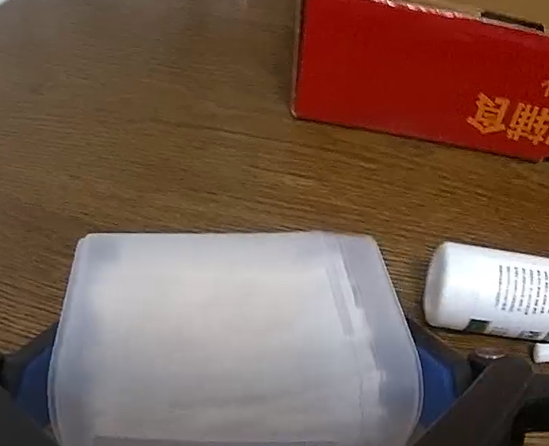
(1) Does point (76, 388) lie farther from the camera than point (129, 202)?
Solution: Nope
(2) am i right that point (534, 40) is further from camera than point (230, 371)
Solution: Yep
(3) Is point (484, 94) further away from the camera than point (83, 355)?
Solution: Yep
